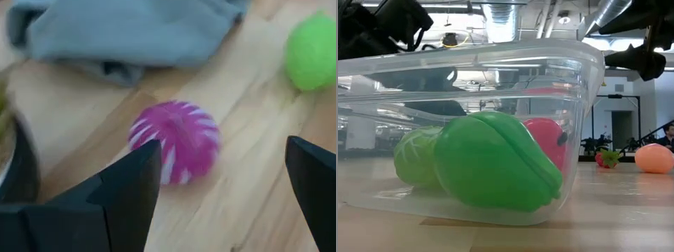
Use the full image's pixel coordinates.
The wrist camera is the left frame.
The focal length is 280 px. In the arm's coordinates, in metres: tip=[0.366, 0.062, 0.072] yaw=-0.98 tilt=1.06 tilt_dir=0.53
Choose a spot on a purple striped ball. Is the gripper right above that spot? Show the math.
Purple striped ball: at (176, 139)
Where the gripper would land: (201, 214)
Offset right in the picture ≈ -0.018 m
Offset up in the picture ≈ 0.025 m
Picture right, in the arm's axes = (cos(yaw), sin(yaw)) = (cos(-0.98), sin(-0.98)) = (0.557, -0.830)
Picture up, in the arm's axes = (-sin(yaw), cos(yaw)) = (0.830, 0.557)
Move = offset right × picture right + offset up × picture up = -0.018 × (0.557, -0.830) + 0.025 × (0.830, 0.557) = (0.011, 0.029) m
Goal = tip + move = (0.366, 0.062) + (0.011, 0.029) = (0.377, 0.091) m
Distance to move = √(0.011² + 0.029²) = 0.031 m
Lined up (within 0.02 m)? 0.031 ≥ 0.02, so no
